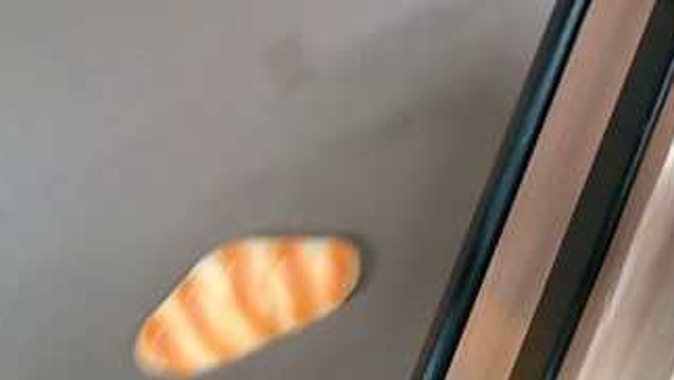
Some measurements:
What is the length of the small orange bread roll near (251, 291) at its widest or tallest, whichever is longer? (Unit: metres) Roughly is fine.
0.14 m
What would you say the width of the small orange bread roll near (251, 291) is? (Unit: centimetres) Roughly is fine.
6 cm
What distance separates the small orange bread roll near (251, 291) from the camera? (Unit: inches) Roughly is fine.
18 in
